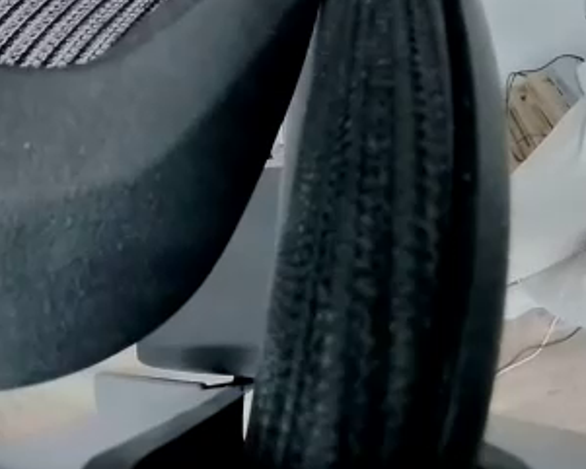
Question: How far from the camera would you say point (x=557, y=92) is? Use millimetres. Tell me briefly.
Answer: Roughly 642 millimeters.

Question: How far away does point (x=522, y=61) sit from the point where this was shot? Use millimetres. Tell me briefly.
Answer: Roughly 701 millimeters.

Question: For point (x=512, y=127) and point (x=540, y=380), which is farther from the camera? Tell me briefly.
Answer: I think point (x=512, y=127).

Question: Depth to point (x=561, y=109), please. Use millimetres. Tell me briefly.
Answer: It's about 620 millimeters away.

